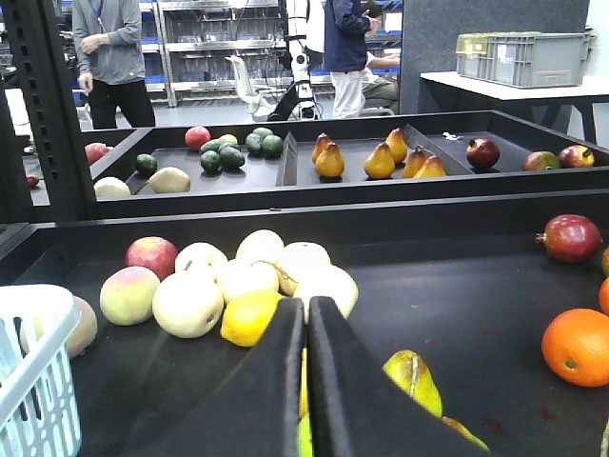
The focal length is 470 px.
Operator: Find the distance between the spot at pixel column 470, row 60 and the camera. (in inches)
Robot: around 98.0 in
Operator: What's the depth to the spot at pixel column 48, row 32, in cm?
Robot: around 74.6 cm
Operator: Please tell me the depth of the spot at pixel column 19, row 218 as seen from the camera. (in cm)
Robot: around 86.0 cm
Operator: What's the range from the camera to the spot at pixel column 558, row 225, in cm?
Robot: around 72.7 cm
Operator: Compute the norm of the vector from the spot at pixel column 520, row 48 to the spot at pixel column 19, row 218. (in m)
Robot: around 1.995 m
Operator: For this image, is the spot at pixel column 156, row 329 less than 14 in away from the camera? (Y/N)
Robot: N
